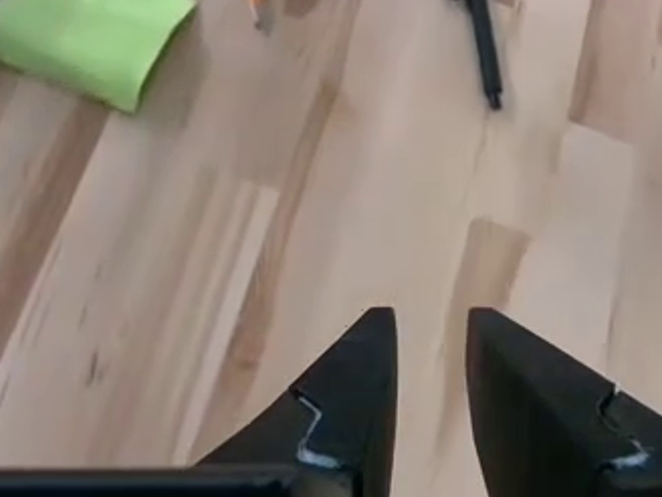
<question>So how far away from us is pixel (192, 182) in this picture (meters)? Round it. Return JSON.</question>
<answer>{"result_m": 0.31}</answer>
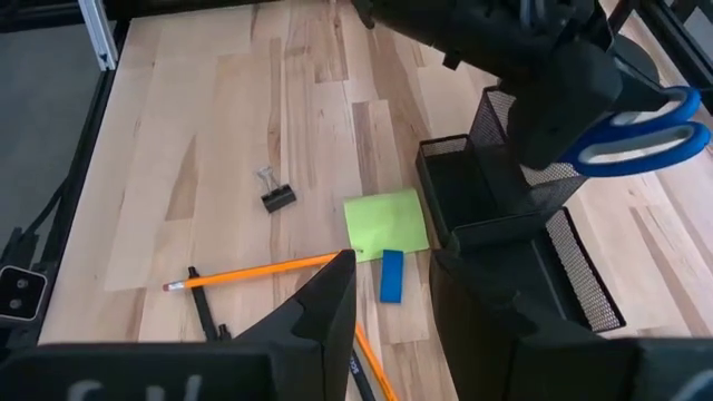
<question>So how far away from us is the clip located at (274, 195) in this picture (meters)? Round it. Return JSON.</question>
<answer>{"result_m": 0.38}</answer>
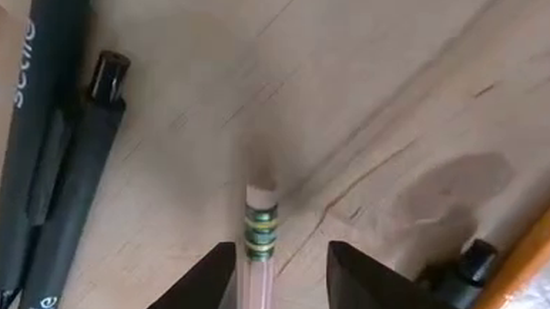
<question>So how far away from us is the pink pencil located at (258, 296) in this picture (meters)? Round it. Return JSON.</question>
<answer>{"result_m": 0.12}</answer>
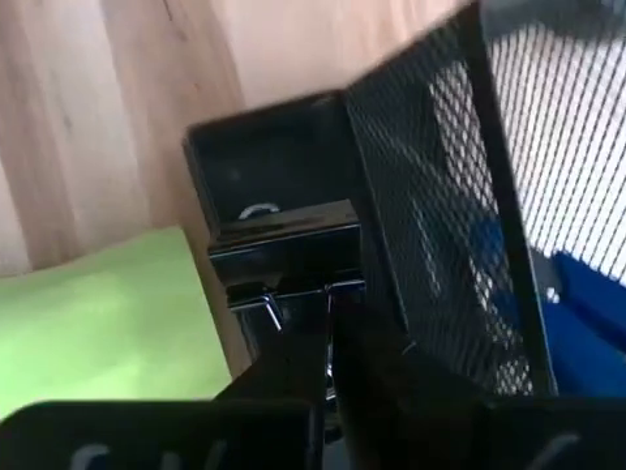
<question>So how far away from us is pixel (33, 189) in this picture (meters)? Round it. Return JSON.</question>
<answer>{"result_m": 0.14}</answer>
